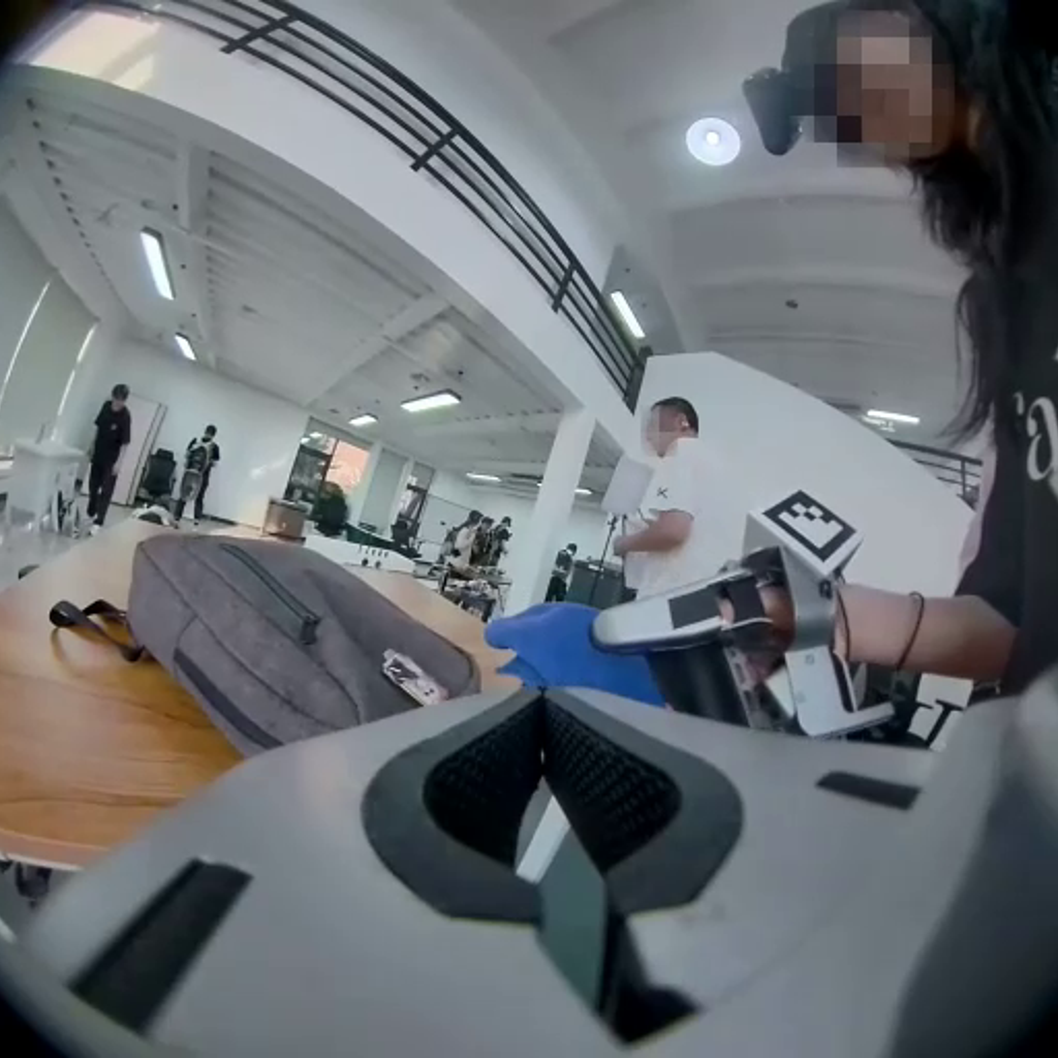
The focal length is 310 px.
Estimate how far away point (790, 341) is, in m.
3.15
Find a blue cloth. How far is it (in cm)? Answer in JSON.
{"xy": [548, 637], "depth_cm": 19.7}
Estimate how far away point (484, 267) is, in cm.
166.7
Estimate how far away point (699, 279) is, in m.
2.94
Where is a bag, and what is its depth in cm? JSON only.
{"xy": [277, 641], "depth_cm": 20.5}
